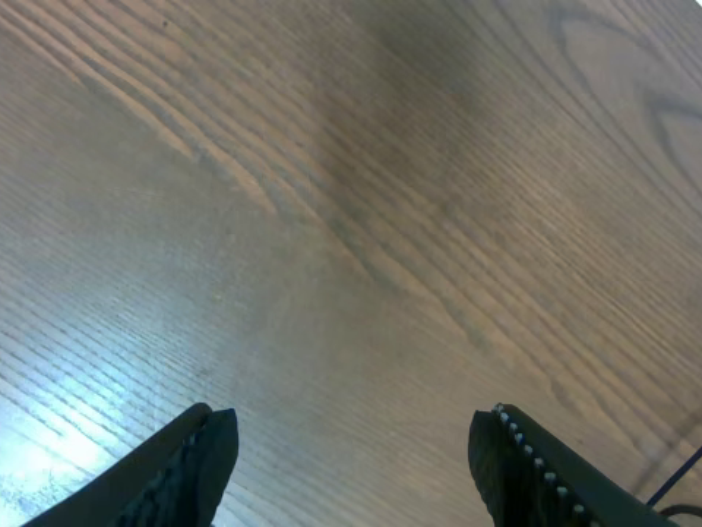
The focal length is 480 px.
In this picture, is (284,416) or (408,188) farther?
(408,188)

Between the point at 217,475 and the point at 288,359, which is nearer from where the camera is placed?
the point at 217,475

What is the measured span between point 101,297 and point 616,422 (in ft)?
1.274

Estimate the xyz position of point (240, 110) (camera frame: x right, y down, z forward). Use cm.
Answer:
(-7.1, -9.9, 30.8)

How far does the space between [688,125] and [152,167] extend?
16.74 inches

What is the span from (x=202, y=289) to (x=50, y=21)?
18.3 cm

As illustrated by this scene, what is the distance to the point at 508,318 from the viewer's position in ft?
1.157

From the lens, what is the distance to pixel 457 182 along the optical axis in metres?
0.344

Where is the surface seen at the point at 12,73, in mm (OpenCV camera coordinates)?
(-198, -111, 278)

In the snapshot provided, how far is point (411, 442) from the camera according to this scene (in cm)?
33.4

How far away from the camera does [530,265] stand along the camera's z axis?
358 millimetres

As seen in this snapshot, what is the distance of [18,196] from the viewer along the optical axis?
10.94 inches

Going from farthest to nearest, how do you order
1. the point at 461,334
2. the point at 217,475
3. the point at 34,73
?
the point at 461,334 → the point at 34,73 → the point at 217,475

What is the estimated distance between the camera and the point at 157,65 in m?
0.297

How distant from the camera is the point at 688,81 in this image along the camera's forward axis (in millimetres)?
397

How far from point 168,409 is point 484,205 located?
25.6cm

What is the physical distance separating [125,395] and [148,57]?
21.0 centimetres

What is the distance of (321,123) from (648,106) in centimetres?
27.6

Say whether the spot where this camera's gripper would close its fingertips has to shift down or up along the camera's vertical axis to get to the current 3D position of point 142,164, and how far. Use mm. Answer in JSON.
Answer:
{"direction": "up", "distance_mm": 95}

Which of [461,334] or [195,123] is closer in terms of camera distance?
[195,123]

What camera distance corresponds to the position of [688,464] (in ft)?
1.281

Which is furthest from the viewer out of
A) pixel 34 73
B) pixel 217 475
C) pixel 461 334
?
pixel 461 334

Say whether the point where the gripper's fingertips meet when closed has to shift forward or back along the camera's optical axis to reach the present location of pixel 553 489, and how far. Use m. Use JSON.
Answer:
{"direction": "back", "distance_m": 0.029}

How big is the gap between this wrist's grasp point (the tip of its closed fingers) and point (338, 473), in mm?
251

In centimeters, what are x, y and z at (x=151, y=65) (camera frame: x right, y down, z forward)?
(-12.4, -12.4, 29.6)

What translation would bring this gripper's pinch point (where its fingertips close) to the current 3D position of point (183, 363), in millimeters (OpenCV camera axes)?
(-105, 29, 204)

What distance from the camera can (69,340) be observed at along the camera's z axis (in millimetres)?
284
